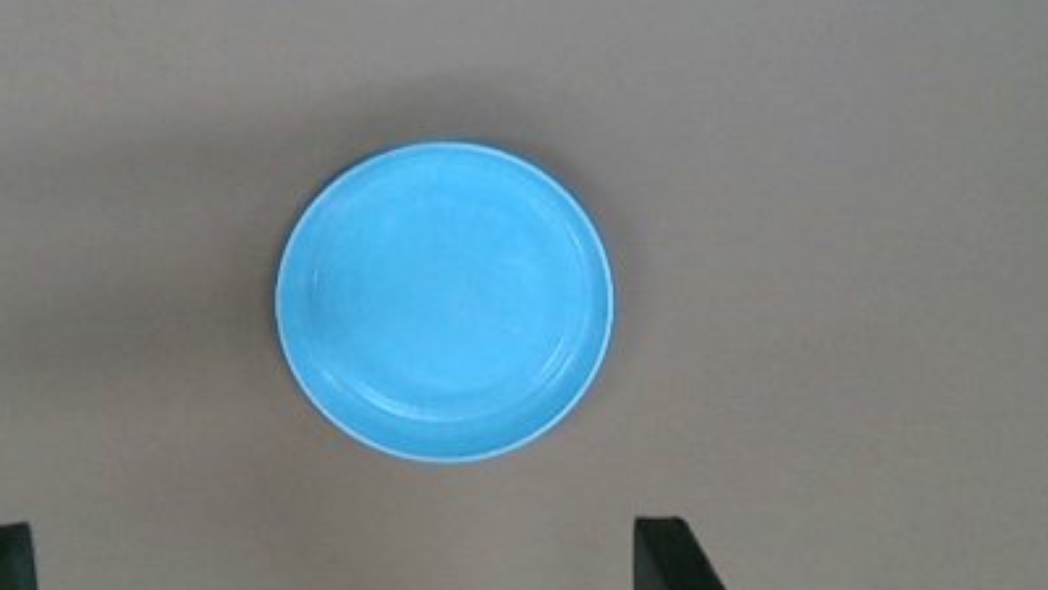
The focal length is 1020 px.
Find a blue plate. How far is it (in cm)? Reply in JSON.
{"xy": [441, 300], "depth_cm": 61.6}
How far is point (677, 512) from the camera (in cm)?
64.5
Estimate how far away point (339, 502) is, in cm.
65.1
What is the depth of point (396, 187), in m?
0.598
